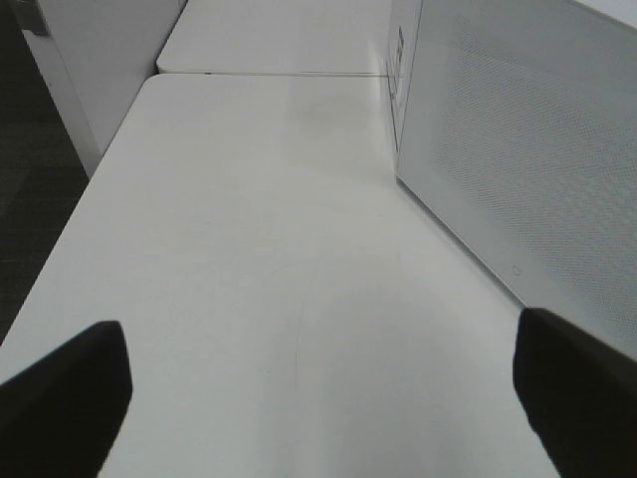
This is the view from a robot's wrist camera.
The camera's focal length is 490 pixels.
Range to pixel (281, 188)? Use cm.
Estimated at 54.3 cm.
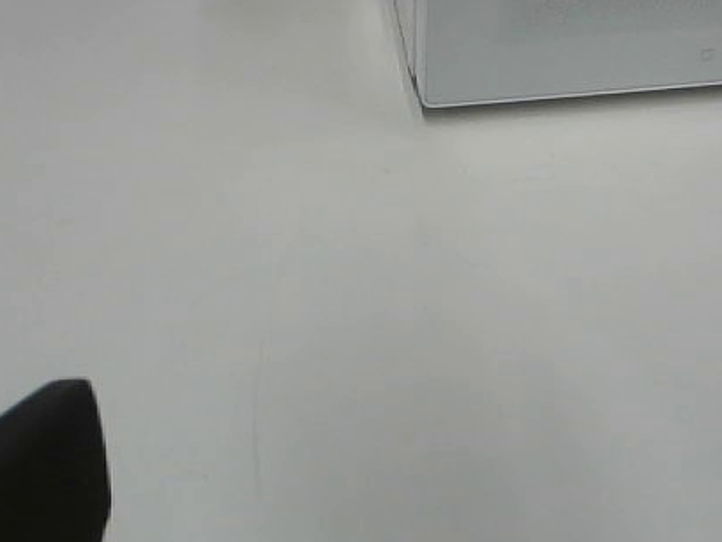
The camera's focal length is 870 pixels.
Range to pixel (675, 32)? Use cm.
Estimated at 49.3 cm.
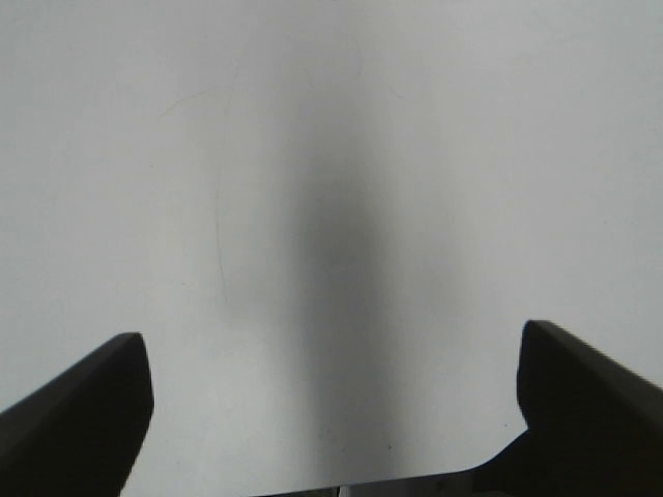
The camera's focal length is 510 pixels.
Range to pixel (395, 114)? Use cm.
Estimated at 32.1 cm.
